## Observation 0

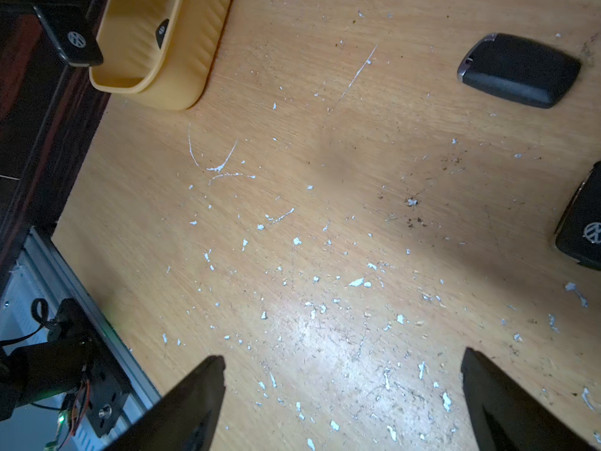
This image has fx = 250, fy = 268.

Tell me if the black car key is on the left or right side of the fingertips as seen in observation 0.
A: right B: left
A
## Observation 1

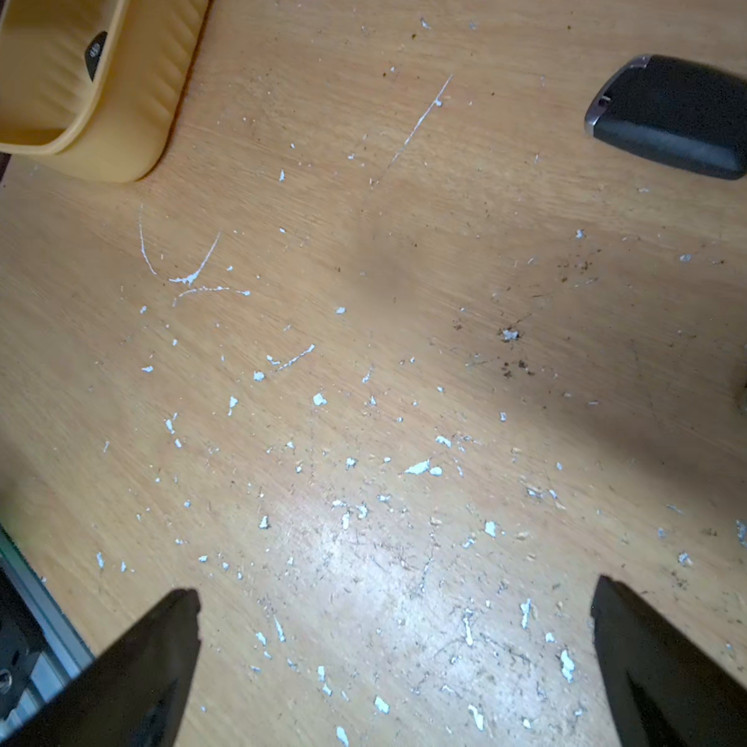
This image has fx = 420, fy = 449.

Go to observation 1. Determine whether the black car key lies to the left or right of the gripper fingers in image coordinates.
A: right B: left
A
